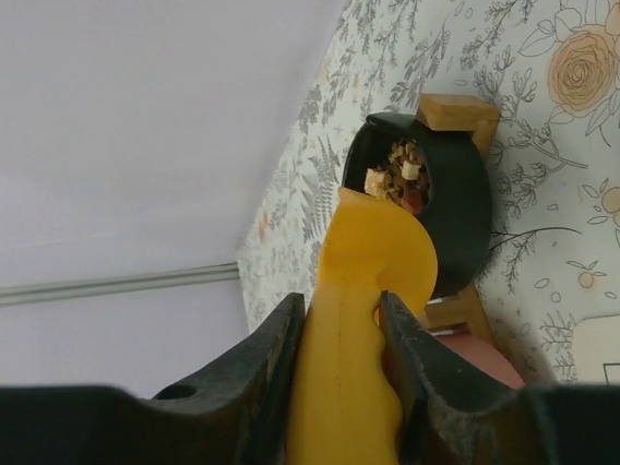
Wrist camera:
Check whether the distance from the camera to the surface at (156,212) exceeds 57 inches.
no
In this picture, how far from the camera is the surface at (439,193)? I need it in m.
0.249
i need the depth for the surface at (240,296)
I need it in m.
1.114
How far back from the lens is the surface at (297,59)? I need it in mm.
547
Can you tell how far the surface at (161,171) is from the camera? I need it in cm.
70.0
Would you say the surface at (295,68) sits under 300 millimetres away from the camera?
no
